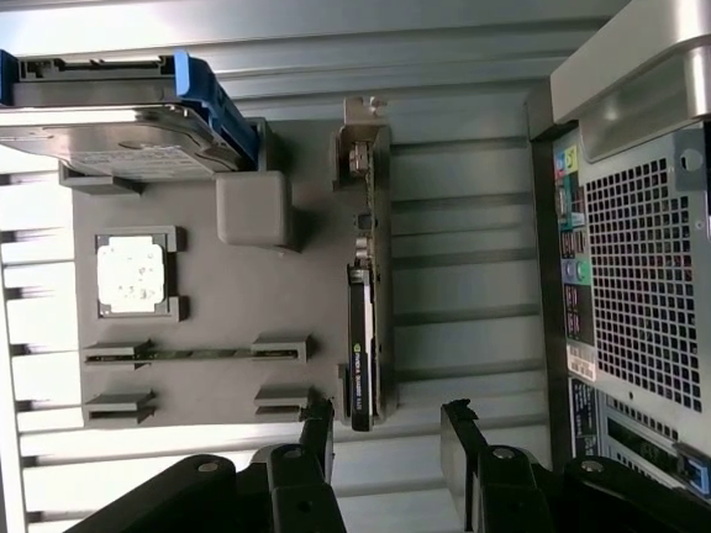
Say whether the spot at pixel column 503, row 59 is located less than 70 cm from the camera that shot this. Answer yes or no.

Yes

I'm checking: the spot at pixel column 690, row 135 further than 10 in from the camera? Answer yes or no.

No

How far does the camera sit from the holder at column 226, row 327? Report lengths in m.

From the viewpoint of this photo, the holder at column 226, row 327 is 0.336 m away.

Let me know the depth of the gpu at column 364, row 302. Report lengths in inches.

The camera is separated from the gpu at column 364, row 302 by 10.2 in.

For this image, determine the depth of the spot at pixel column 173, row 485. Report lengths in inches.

The spot at pixel column 173, row 485 sits 3.6 in from the camera.

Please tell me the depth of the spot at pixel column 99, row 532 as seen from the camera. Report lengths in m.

From where the picture was taken, the spot at pixel column 99, row 532 is about 0.078 m away.

